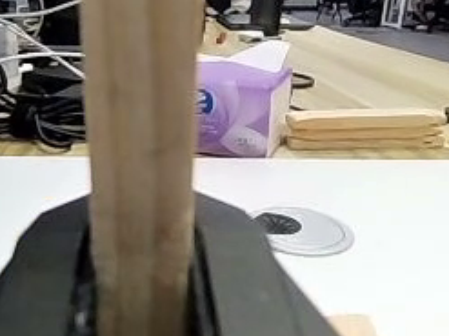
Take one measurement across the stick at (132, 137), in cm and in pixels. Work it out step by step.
Physical span ≈ 1.2 cm
Edges: (89, 138), (193, 137)
Apparent span = √((193 - 89)² + (138 - 137)²) = 104 px
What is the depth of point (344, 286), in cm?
26.3
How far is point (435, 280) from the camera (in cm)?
26.9
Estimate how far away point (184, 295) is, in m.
0.071
